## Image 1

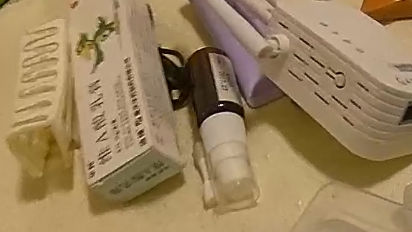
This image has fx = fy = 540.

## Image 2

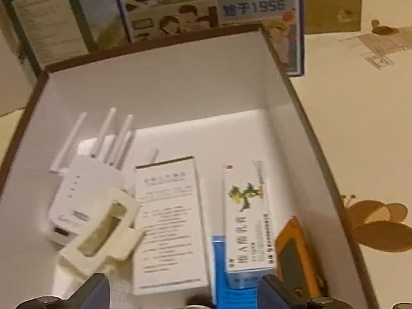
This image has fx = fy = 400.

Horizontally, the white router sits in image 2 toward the left.
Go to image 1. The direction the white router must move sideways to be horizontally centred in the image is left.
